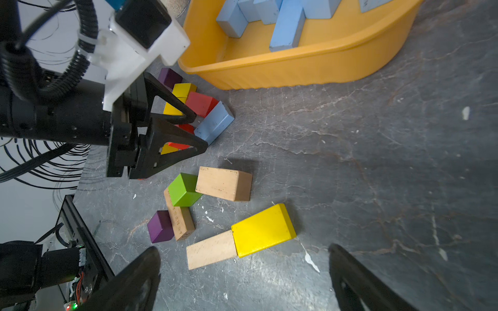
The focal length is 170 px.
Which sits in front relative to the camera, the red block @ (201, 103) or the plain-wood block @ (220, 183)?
the plain-wood block

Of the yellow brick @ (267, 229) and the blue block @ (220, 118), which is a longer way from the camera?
the blue block

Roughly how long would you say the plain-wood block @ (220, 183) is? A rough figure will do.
around 6 centimeters

